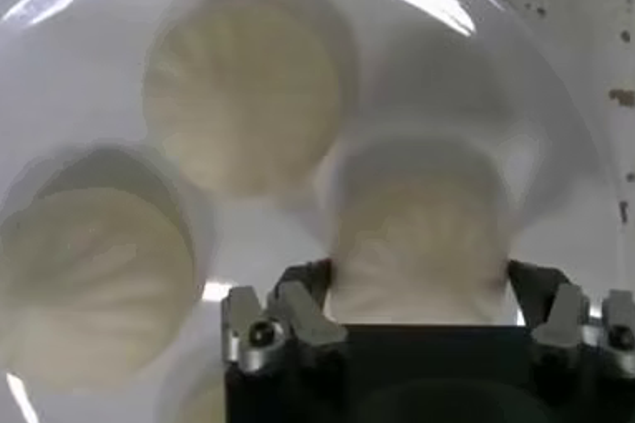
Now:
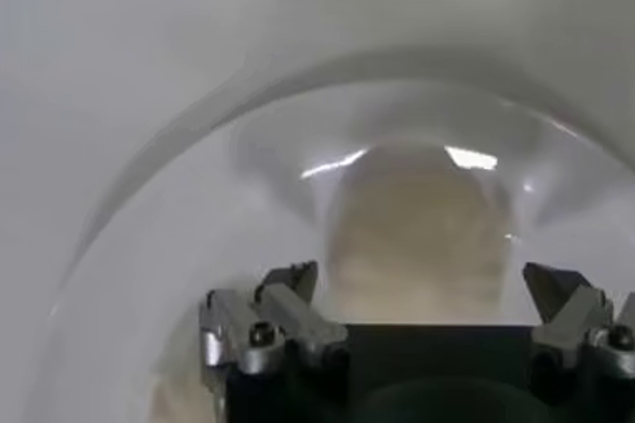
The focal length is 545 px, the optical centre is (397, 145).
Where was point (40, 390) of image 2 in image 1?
out of view
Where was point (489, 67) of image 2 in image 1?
out of view
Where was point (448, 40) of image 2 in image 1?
out of view
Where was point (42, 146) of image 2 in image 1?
out of view
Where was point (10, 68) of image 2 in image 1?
out of view
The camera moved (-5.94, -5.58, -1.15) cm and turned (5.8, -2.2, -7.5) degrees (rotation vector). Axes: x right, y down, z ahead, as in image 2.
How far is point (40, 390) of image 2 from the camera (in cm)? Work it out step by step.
In image 1: out of view, so can't triangulate
Estimated depth: about 22.2 cm
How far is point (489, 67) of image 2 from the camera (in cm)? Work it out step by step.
In image 1: out of view, so can't triangulate
Estimated depth: about 27.3 cm
